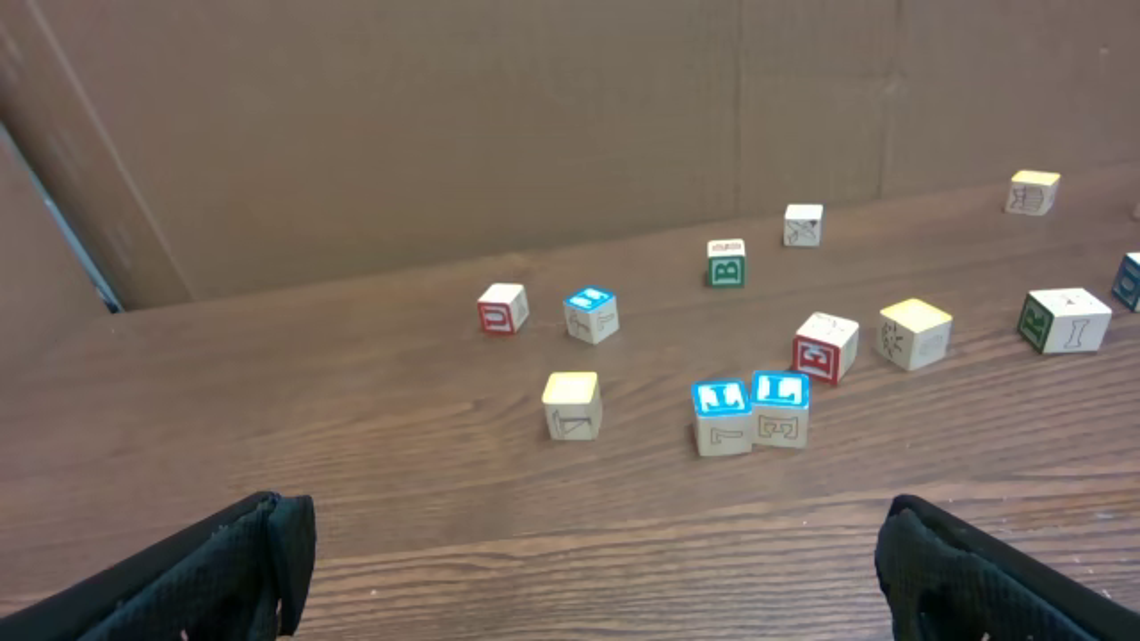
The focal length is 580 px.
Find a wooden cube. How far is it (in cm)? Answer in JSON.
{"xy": [1062, 323], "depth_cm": 34.3}
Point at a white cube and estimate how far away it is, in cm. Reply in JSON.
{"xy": [572, 397], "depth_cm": 34.0}
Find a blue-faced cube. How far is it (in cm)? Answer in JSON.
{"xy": [725, 426], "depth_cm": 31.2}
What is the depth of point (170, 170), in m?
0.62
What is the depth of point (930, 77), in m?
0.55
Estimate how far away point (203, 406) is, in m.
0.45
